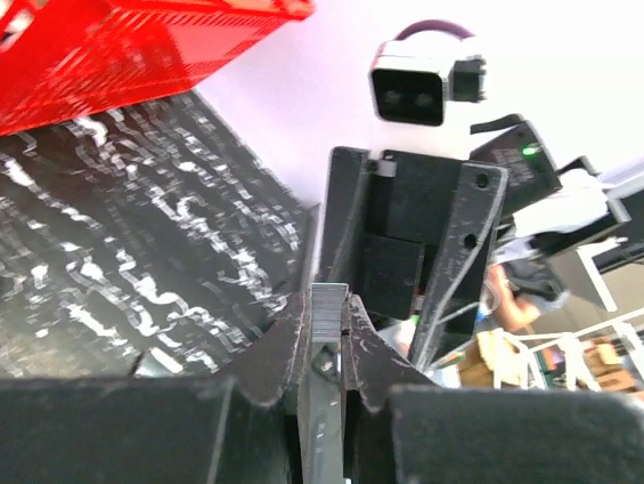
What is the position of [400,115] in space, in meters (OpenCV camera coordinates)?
(0.047, -0.075, 0.263)

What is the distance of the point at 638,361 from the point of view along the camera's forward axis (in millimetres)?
3672

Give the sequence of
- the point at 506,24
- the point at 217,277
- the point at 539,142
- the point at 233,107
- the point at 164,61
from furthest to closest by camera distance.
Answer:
the point at 233,107
the point at 506,24
the point at 217,277
the point at 164,61
the point at 539,142

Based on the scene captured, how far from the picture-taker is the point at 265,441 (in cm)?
6.4

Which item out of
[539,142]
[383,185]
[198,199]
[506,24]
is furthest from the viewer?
[506,24]

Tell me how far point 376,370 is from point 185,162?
1.985ft

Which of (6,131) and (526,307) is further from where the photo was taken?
(526,307)

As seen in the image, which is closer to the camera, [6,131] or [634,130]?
[6,131]

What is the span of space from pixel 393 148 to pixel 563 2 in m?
0.591

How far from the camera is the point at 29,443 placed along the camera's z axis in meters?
0.031

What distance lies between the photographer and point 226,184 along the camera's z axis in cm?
69.6

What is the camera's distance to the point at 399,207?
0.861 feet

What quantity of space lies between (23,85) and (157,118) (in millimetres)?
299

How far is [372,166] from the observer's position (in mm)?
262

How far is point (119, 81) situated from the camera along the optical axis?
0.464m

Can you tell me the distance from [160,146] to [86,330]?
0.971ft

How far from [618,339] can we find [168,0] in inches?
180.84

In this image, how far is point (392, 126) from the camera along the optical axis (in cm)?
27.0

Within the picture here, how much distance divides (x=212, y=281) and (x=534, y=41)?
61.6 centimetres

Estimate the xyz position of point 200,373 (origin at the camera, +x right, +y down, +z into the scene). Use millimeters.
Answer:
(-131, 142, 479)

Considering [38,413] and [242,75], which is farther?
[242,75]

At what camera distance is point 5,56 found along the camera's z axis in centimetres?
32.5

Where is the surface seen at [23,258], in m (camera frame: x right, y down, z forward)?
(-0.257, 0.014, 0.383)
